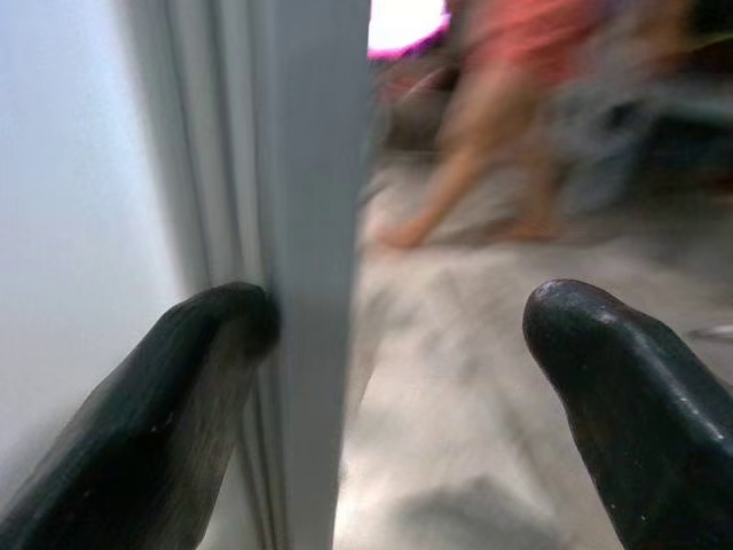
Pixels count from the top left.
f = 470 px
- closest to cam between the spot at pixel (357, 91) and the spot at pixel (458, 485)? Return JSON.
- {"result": "spot at pixel (357, 91)"}
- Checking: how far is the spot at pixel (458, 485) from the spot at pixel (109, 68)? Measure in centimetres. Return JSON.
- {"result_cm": 94.7}
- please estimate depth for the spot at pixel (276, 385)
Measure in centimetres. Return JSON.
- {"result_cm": 11.0}
